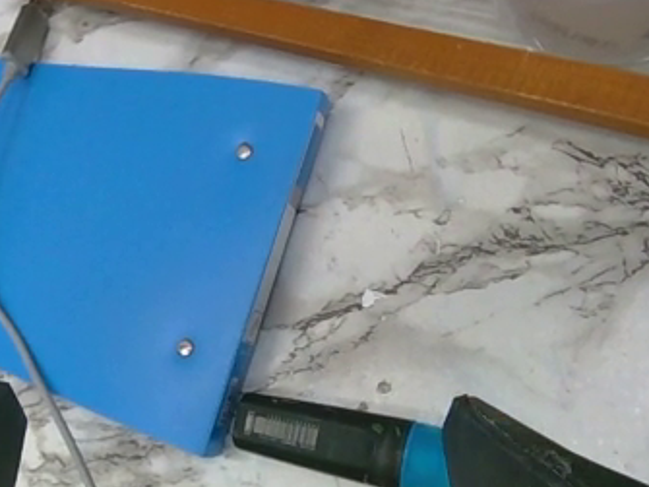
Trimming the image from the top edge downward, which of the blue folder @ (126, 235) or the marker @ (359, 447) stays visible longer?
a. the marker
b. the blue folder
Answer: a
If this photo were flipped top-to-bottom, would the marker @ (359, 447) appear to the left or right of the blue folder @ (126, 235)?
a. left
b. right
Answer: b
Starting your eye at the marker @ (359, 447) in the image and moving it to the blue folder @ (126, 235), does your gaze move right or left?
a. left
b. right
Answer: a
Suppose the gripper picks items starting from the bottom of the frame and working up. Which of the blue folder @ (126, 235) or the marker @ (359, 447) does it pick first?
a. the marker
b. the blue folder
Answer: a
